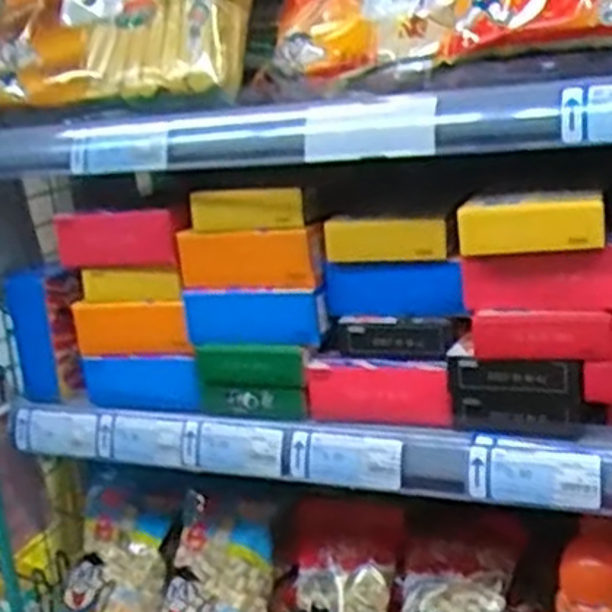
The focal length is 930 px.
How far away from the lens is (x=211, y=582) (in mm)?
910

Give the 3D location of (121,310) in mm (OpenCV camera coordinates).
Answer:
(-164, 4, 834)

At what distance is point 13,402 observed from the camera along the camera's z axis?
3.080 ft

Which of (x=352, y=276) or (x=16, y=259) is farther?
(x=16, y=259)

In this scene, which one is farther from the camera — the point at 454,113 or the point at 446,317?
the point at 446,317

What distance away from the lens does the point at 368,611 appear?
84.4 centimetres

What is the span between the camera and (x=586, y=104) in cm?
57.5

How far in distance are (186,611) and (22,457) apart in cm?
22.2

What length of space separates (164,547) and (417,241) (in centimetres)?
45.5

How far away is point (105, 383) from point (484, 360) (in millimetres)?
366

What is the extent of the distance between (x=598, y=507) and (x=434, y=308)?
0.186 meters

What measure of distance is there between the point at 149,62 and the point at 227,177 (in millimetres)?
114

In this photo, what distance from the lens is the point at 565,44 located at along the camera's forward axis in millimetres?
579

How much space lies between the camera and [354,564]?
34.30 inches

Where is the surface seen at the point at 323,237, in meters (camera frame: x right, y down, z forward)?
(0.014, -0.054, 0.732)

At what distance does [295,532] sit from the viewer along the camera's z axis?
2.976 feet

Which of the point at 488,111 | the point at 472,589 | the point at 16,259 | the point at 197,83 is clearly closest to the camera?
the point at 488,111

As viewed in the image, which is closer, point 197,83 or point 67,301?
point 197,83

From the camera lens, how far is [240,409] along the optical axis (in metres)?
0.785

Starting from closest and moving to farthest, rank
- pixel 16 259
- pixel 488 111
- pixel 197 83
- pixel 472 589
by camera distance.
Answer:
pixel 488 111 < pixel 197 83 < pixel 472 589 < pixel 16 259

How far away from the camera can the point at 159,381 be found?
84.5cm

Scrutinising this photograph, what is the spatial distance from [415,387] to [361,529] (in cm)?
22.8

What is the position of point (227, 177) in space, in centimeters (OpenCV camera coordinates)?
(-6.3, -10.3, 73.6)
